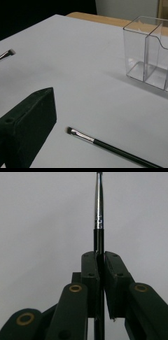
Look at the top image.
**Compare the depth of the point at (125, 82) and the point at (45, 117). Which is farther?**
point at (125, 82)

**Of the point at (99, 68) and the point at (32, 29), which is a longer way from the camera?**
point at (32, 29)

**distance camera the point at (162, 155)
Report lengths in cm. A rough figure will do.**
18

**Roughly how far is the point at (32, 29) from the point at (99, 68) in the actual scene in cm? A rough figure will do.**
38

**How much distance separates the camera from the point at (133, 85) in cm? A rough figure will do.**
28

